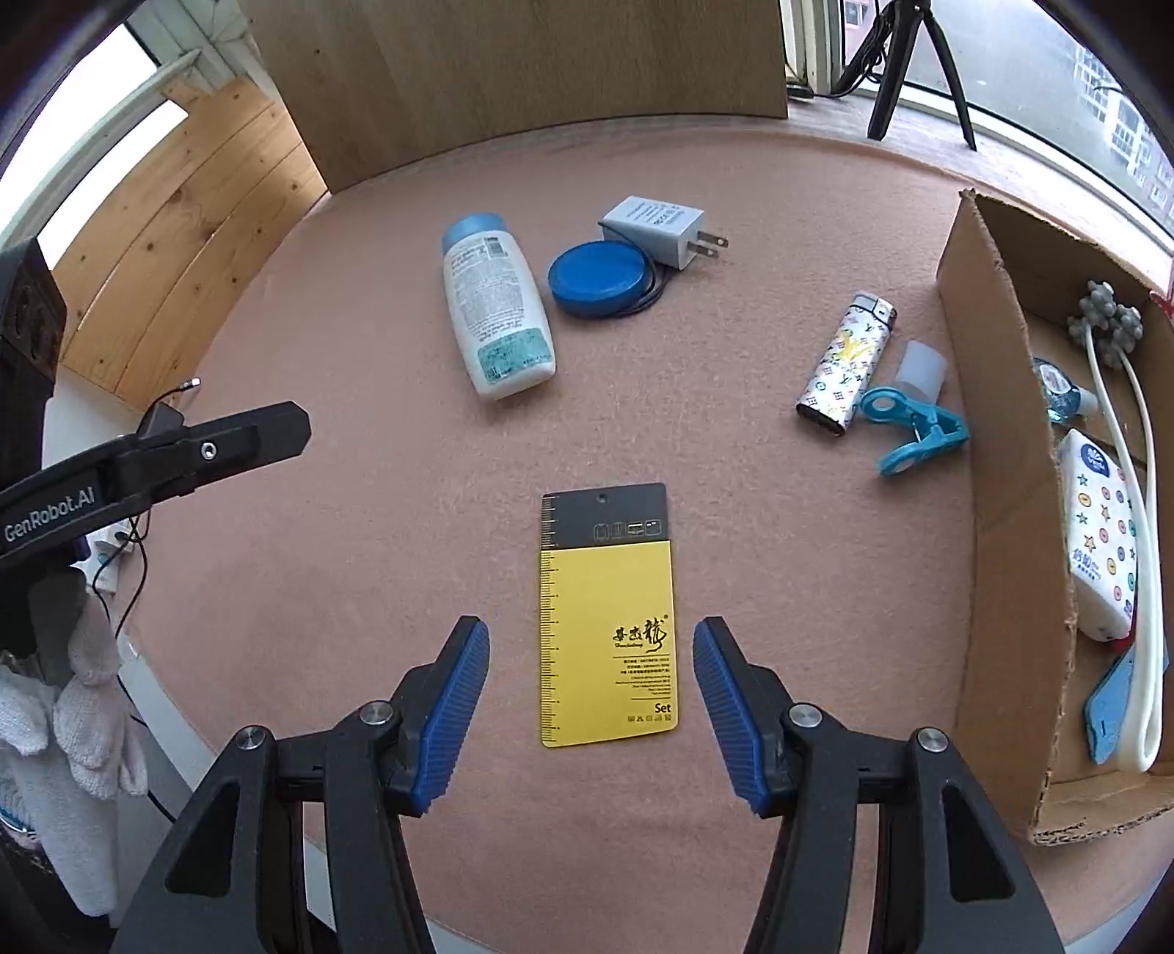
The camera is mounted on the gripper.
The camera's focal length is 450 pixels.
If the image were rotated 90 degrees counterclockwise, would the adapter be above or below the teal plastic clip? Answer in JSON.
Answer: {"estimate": "below"}
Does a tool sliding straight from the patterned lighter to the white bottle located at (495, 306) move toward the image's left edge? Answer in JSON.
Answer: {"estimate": "yes"}
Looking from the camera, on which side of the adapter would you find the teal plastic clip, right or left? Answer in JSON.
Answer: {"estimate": "right"}
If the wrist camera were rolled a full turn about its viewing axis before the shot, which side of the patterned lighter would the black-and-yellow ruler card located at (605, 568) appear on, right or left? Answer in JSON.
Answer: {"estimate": "left"}
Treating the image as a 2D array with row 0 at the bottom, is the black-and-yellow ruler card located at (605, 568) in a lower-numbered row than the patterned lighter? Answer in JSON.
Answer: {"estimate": "yes"}
